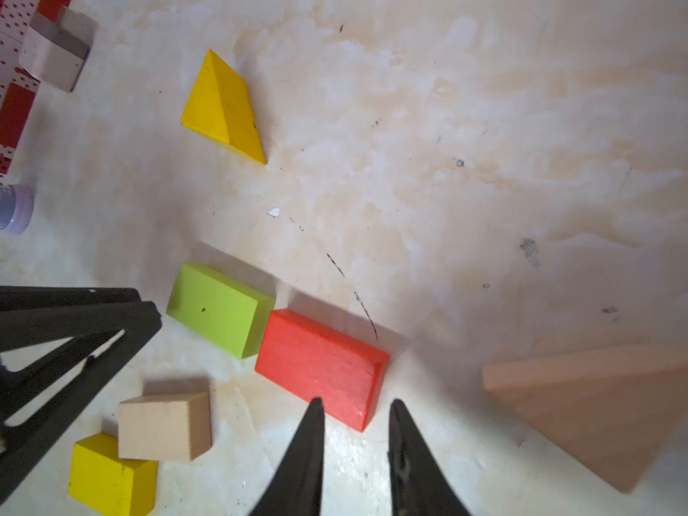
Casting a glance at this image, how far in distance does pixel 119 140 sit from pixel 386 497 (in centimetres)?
29.2

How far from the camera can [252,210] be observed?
17.4 centimetres

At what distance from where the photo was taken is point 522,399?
0.088 meters

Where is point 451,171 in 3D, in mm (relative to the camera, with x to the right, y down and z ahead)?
(50, -37, 132)

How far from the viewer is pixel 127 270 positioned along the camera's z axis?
0.701ft

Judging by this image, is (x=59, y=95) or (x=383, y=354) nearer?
(x=383, y=354)

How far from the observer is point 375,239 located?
143 mm

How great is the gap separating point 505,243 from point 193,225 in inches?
7.17

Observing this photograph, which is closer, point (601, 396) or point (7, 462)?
point (601, 396)

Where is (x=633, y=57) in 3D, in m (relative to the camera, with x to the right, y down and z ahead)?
(0.112, -0.073, 0.109)

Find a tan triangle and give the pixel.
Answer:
(600, 401)

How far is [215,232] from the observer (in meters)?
0.184

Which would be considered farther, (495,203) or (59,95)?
(59,95)

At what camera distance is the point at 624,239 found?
106mm

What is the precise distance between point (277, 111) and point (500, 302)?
0.155 meters

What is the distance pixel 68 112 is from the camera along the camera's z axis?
0.877ft

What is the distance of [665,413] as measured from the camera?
0.248 feet

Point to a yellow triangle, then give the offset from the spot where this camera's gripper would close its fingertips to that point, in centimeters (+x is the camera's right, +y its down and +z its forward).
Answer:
(224, 108), offset (-6.5, -12.4, 5.8)

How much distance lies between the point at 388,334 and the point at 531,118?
0.108 metres
